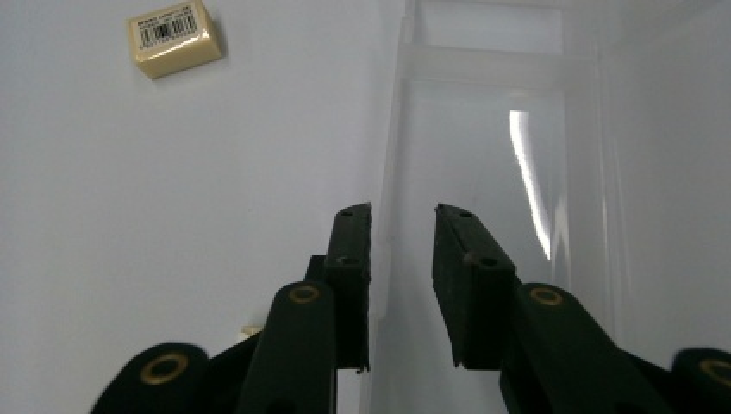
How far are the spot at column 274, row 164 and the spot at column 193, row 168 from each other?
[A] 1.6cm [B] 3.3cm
B
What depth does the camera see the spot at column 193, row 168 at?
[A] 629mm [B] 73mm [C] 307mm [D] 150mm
D
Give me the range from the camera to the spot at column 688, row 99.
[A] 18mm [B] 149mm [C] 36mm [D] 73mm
B
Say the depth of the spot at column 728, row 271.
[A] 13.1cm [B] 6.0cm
A
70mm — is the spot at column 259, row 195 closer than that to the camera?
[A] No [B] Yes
A
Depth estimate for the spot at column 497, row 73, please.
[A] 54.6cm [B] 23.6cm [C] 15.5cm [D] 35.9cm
C
